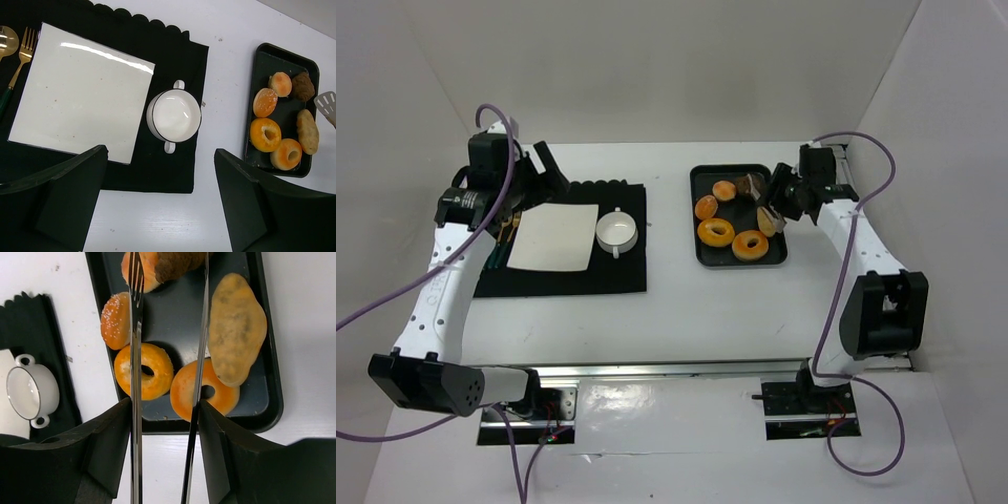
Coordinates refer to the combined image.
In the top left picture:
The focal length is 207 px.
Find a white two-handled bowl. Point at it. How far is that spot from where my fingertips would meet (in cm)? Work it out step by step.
Where the fingertips would meet: at (159, 151), depth ≈ 14.9 cm
White two-handled bowl: at (174, 115), depth ≈ 44.0 cm
Forward = object depth - fingertip depth = 44.0 - 14.9 = 29.1 cm
Right of the fingertips ≈ 2.0 cm
Down from the fingertips ≈ -4.3 cm
Total distance = sqrt(forward^2 + right^2 + down^2) = sqrt(29.1^2 + 2.0^2 + (-4.3)^2) = 29.5 cm
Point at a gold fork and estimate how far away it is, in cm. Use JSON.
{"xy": [23, 52], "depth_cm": 35.5}
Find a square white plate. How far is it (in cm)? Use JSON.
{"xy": [78, 92], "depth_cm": 38.4}
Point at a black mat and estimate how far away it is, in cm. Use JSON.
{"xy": [173, 57], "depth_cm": 45.6}
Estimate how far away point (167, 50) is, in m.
0.451
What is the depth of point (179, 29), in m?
0.464
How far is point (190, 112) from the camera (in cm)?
43.3
